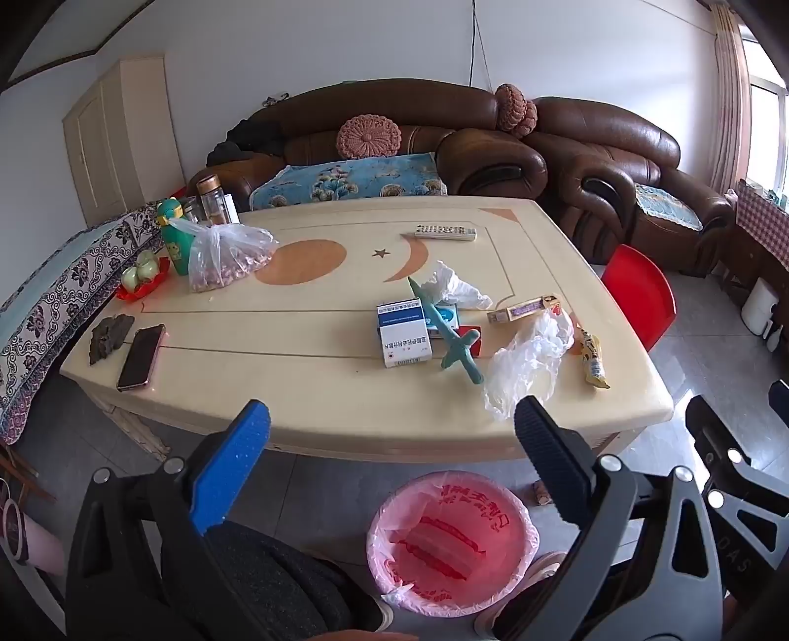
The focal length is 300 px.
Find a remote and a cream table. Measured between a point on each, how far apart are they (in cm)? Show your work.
Remote: pixel (447, 231), depth ≈ 66.2 cm
Cream table: pixel (305, 393), depth ≈ 37.4 cm
Difference across the image ≈ 37.6 cm
Depth difference = 66.2 − 37.4 = 28.8 cm
Straight-line distance = √(difference across the image² + depth difference²) = √(37.6² + 28.8²) = 47.4 cm
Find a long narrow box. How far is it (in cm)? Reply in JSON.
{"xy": [522, 309], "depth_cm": 39.5}
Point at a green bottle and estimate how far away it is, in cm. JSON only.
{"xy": [174, 233], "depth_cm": 57.3}
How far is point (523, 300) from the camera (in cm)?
49.0
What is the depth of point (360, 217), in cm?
79.9
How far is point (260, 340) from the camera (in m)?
0.455
